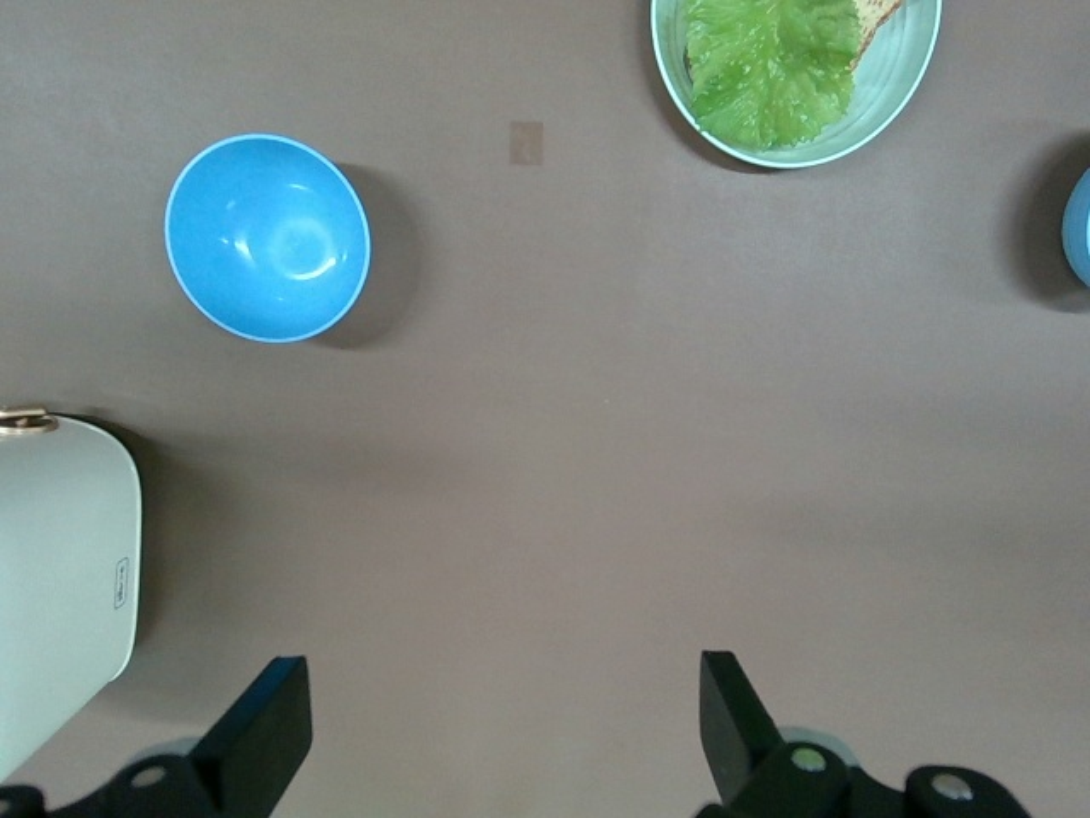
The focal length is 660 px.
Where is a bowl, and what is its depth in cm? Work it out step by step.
Pixel: (266, 229)
Edges: (268, 135), (268, 341)
Size in pixels = 341 - 135 = 206 px
True size: about 13.5 cm
Distance = focal length * true size / size in pixels = 660 * 13.5 / 206 = 43.3 cm
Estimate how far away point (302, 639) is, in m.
0.56
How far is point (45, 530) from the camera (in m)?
0.41
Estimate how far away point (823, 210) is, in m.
0.50
